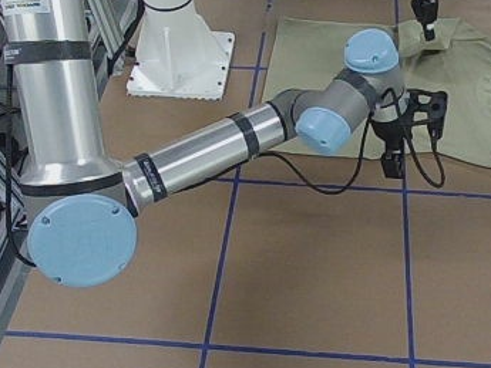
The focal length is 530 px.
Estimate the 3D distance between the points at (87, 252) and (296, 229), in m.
0.613
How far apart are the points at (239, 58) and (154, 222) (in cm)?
57.8
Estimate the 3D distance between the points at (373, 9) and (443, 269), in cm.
91.1
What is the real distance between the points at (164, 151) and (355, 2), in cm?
108.7
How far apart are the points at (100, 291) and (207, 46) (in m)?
0.706
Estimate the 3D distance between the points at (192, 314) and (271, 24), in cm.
94.2
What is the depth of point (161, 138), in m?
1.334
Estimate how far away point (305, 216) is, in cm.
119.1
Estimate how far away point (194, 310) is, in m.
1.066
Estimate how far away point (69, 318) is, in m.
1.053
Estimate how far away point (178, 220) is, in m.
1.187
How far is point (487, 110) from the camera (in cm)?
138.3
